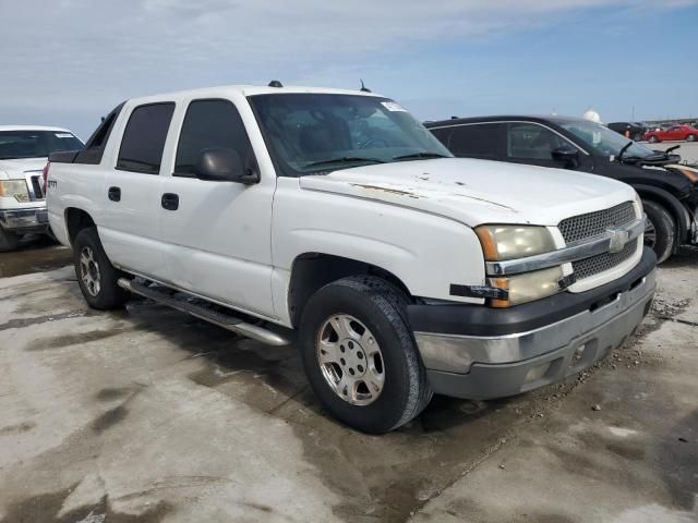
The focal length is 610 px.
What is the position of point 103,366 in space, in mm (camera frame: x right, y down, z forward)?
(-1736, 743, 4285)

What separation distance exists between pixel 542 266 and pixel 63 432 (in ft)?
8.83

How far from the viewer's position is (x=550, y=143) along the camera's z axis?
668 cm

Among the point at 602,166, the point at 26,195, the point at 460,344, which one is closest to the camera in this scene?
the point at 460,344

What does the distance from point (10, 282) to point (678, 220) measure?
7.45 m

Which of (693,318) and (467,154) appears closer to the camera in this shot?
(693,318)

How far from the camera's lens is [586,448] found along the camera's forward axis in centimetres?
303

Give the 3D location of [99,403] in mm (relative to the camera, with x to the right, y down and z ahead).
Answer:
(-1515, 865, 3689)

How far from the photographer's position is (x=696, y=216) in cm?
627

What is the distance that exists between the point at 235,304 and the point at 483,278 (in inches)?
72.1

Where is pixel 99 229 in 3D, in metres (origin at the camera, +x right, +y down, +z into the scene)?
(-2.10, -0.27, 5.12)

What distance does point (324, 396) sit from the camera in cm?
332

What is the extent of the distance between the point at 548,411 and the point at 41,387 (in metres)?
3.18

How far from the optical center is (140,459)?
3.04 metres

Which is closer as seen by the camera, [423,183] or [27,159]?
[423,183]

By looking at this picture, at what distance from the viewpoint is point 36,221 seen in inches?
342

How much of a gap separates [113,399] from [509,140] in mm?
5096

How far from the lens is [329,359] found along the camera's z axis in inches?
128

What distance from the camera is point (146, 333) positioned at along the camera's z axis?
196 inches

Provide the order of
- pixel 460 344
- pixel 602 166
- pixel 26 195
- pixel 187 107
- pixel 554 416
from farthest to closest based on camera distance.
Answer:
pixel 26 195 → pixel 602 166 → pixel 187 107 → pixel 554 416 → pixel 460 344

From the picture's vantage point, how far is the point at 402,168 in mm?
3438

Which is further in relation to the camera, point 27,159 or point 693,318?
point 27,159

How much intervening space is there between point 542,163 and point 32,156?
25.2 feet
